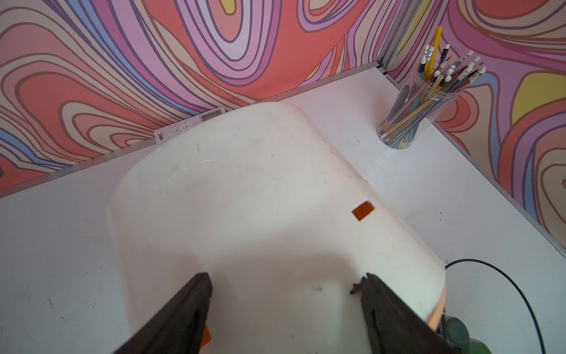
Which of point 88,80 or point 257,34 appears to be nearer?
point 88,80

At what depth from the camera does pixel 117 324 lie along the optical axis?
0.932 feet

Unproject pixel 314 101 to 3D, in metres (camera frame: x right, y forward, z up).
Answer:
(0.077, 0.501, 0.169)

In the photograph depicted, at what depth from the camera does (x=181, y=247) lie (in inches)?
4.63

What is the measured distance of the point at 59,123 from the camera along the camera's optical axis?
0.344m

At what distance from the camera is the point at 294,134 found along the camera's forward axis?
154mm

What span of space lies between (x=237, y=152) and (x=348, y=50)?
21.21 inches

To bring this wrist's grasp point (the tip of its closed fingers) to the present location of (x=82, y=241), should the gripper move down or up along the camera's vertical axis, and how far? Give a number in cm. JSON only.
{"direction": "down", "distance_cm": 5.6}

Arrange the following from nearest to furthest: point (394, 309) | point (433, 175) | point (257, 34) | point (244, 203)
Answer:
1. point (394, 309)
2. point (244, 203)
3. point (257, 34)
4. point (433, 175)

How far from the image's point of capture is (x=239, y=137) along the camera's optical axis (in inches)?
5.82

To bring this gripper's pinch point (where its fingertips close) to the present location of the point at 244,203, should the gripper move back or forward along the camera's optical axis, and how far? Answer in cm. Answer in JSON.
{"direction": "forward", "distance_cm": 3.1}

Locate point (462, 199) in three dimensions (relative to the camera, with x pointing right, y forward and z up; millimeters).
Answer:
(362, 403, -50)

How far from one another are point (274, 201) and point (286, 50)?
42.7 centimetres

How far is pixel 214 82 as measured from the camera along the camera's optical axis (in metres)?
0.424

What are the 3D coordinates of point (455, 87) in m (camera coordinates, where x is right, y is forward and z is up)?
(0.274, 0.316, 0.129)

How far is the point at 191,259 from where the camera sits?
11.4cm

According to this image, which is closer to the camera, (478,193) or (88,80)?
(88,80)

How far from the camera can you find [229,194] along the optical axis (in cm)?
12.9

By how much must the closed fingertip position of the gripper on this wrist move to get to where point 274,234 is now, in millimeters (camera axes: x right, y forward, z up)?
(-6, 22, 17)

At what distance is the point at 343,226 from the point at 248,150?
0.081m

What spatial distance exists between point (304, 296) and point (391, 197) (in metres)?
0.358

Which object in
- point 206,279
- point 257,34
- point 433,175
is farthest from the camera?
point 433,175

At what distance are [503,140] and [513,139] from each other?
1.6 centimetres

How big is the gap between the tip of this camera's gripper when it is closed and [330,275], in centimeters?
2.7

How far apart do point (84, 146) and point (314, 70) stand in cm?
54.1

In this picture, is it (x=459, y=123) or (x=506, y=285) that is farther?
(x=459, y=123)

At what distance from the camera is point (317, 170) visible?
0.458 ft
